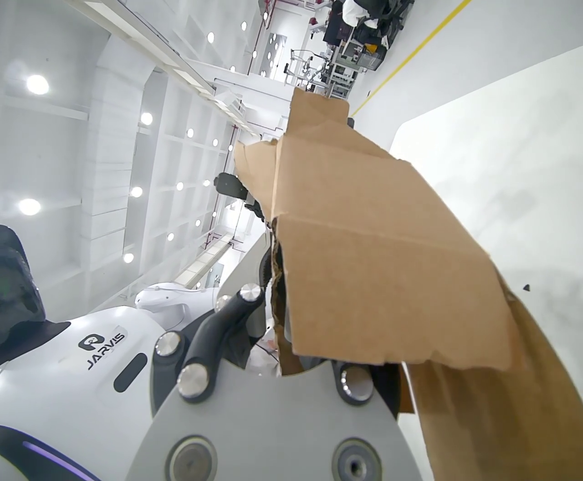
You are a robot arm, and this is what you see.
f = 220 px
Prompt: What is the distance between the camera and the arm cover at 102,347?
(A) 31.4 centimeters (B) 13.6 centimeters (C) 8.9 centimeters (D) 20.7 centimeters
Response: A

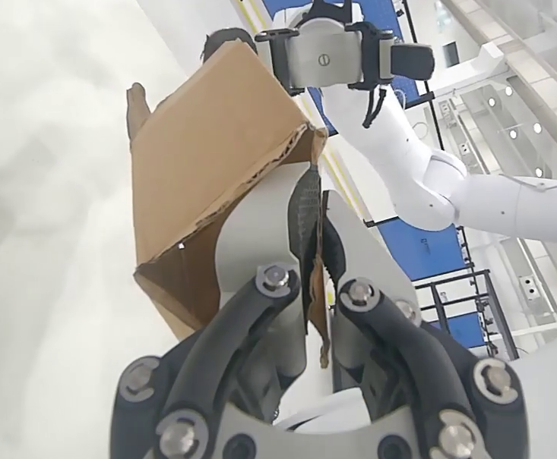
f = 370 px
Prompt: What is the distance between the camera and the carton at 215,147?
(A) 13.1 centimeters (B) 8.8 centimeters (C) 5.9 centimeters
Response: A

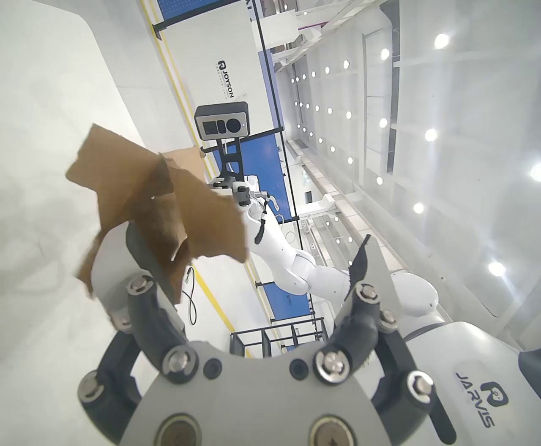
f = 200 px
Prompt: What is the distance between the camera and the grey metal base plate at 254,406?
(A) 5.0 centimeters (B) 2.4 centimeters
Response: A

